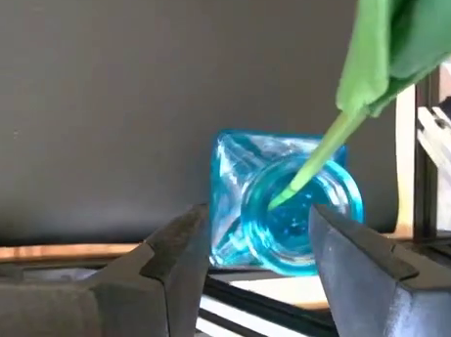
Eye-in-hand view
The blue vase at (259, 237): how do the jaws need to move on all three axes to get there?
In gripper coordinates, the offset from the fingertips to the blue vase is 0.1 cm left, 1.3 cm down and 0.8 cm forward.
